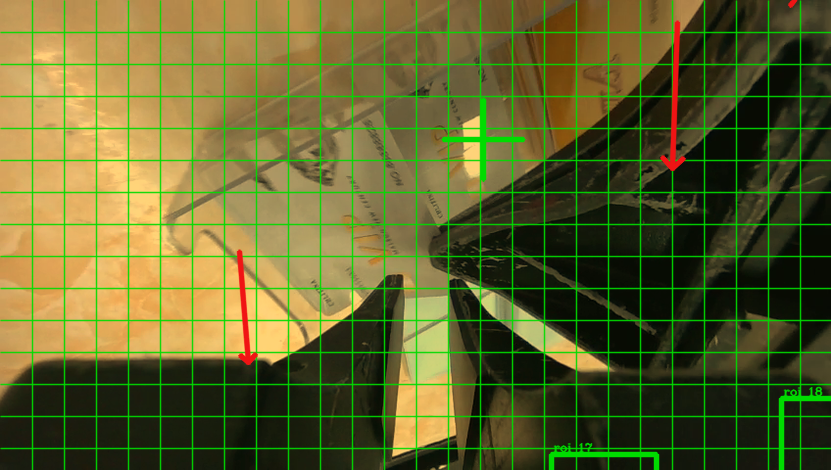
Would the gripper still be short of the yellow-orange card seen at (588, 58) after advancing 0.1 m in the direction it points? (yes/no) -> No.
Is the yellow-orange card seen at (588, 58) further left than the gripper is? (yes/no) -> No.
